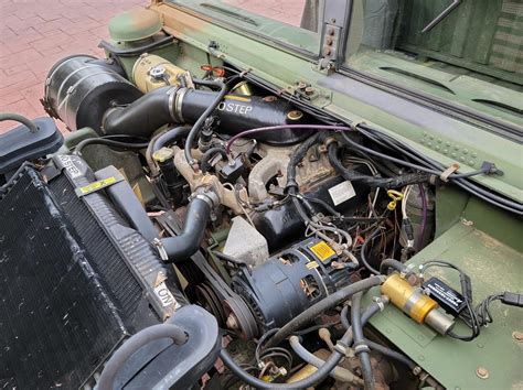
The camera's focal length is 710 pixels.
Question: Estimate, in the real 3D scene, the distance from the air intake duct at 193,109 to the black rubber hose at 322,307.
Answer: Approximately 85 cm

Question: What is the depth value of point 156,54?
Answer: Approximately 274 cm

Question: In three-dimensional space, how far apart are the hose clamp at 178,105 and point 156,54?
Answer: Approximately 57 cm

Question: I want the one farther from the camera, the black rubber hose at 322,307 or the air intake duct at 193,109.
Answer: The air intake duct

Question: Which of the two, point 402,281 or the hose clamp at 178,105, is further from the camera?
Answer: The hose clamp at 178,105

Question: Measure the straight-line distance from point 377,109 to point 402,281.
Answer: Approximately 56 cm

